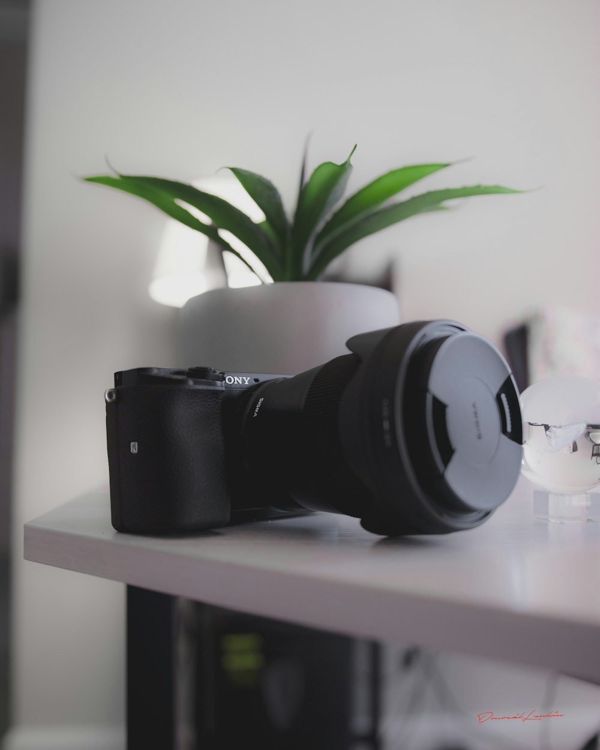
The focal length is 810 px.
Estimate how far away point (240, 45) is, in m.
0.723
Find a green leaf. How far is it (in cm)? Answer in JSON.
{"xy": [393, 218], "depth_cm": 53.5}
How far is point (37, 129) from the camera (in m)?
0.677
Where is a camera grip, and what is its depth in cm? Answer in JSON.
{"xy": [167, 461], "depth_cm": 32.8}
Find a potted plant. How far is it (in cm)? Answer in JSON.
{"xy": [290, 263], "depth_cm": 54.5}
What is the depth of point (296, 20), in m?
0.739
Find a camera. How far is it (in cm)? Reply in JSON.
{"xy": [321, 437], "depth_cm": 32.1}
